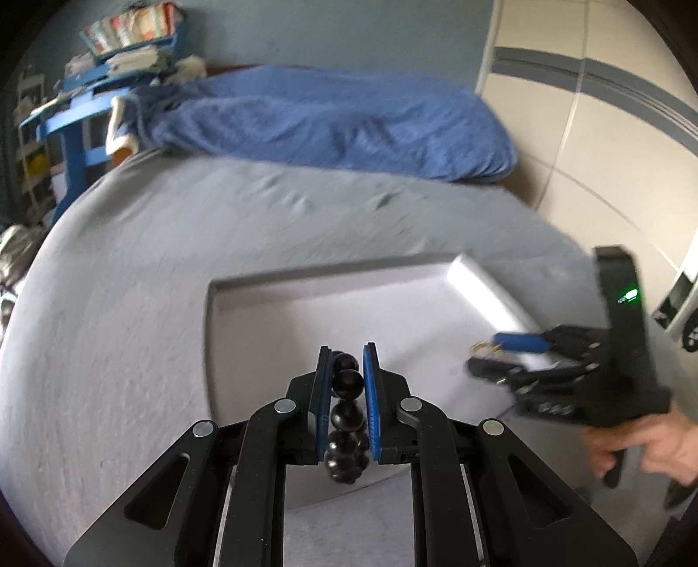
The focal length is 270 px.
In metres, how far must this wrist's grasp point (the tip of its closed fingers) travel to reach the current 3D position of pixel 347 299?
0.149

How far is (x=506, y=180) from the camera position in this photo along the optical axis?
1.389 metres

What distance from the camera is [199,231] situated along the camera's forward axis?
33.2cm

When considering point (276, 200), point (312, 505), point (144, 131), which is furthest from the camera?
point (144, 131)

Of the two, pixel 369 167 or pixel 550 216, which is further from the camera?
pixel 550 216

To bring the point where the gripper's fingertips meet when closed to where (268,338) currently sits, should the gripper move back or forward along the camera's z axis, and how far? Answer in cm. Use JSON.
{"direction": "forward", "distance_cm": 9.4}

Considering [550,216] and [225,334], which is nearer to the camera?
[225,334]

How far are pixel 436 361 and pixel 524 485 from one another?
191mm

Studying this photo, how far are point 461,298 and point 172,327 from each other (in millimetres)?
320

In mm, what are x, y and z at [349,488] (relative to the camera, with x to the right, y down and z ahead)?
(0, 129, 138)

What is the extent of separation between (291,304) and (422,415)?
0.670 feet

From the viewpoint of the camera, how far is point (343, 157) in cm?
72.8

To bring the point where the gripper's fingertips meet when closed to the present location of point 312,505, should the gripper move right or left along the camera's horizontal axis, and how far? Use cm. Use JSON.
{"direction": "left", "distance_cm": 2.3}

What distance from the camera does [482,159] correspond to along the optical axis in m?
0.740

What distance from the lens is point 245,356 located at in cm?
20.5

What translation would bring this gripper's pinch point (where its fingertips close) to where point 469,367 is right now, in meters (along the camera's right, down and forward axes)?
(0.101, 0.031, 0.073)

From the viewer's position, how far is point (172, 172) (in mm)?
502

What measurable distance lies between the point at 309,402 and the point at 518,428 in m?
0.210

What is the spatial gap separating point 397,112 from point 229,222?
28.92 inches

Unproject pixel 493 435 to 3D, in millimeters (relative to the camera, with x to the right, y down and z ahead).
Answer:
(41, 42, 60)

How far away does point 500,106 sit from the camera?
1.278 metres

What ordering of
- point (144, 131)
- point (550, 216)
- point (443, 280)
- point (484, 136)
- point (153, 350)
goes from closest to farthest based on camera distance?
point (153, 350) < point (443, 280) < point (144, 131) < point (484, 136) < point (550, 216)

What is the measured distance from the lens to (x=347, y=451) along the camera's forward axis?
0.107m

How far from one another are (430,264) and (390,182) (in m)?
0.424

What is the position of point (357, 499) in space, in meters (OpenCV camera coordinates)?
(0.006, 0.135, 0.134)

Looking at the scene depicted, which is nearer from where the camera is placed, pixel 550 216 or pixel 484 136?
pixel 484 136

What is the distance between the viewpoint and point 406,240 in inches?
15.85
